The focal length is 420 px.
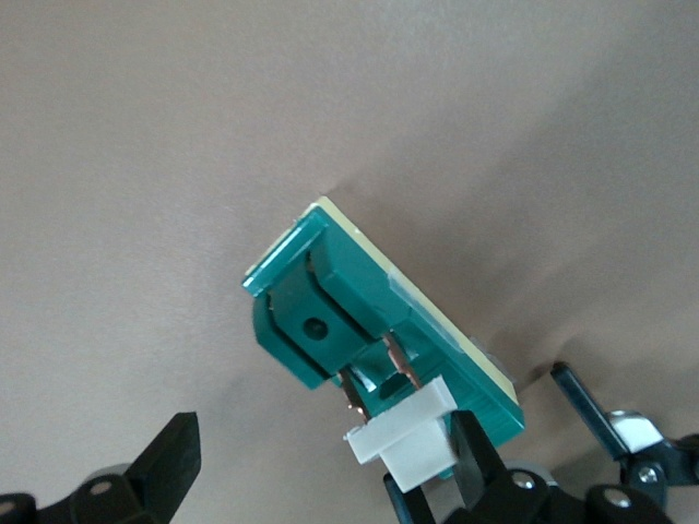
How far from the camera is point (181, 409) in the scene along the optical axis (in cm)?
21.5

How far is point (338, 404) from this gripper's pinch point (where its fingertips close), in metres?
0.04

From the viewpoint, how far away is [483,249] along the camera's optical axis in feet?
0.56

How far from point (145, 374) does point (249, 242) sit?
93 mm

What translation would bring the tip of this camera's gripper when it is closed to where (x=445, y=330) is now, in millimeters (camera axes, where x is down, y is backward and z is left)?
(-34, -2, -47)

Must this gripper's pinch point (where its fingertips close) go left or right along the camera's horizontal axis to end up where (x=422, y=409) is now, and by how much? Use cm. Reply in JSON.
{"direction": "right", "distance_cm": 3.5}

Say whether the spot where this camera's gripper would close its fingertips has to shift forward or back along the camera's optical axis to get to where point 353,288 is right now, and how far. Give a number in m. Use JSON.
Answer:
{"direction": "back", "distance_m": 0.029}

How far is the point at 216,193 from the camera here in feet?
0.58

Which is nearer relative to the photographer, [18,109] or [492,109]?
[492,109]

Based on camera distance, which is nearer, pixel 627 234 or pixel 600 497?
pixel 600 497

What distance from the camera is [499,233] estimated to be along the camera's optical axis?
0.17 meters

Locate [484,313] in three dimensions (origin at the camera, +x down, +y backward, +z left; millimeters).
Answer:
(21, -180, -56)

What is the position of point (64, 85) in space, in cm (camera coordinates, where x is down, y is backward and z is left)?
(-7.3, -17.1, 11.7)

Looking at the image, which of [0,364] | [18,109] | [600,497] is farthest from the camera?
[0,364]

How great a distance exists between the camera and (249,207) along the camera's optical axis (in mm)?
178

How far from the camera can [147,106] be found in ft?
0.56

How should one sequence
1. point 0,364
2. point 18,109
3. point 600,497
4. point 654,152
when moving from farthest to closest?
1. point 0,364
2. point 18,109
3. point 654,152
4. point 600,497

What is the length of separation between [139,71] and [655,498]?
0.27 metres

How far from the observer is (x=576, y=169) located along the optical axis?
0.519 ft

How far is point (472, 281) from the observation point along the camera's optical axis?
0.578ft

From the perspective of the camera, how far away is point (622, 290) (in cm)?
17.0

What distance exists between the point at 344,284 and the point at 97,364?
0.15m

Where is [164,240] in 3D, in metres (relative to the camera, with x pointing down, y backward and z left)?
(-0.010, -0.187, 0.083)

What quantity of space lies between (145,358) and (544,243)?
0.627ft

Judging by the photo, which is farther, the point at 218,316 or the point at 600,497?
the point at 218,316

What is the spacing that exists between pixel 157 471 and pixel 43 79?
161 millimetres

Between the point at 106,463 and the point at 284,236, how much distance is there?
18.2 cm
